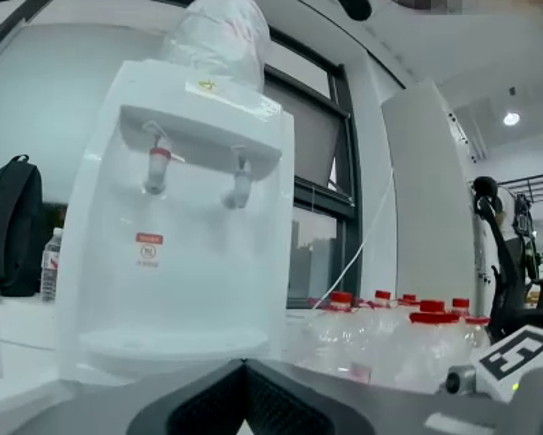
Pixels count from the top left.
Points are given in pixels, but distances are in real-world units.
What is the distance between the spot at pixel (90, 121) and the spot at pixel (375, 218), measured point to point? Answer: They're about 65.4 inches apart.
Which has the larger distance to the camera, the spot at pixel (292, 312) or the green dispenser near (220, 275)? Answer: This photo doesn't show any green dispenser.
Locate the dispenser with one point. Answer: (175, 244)
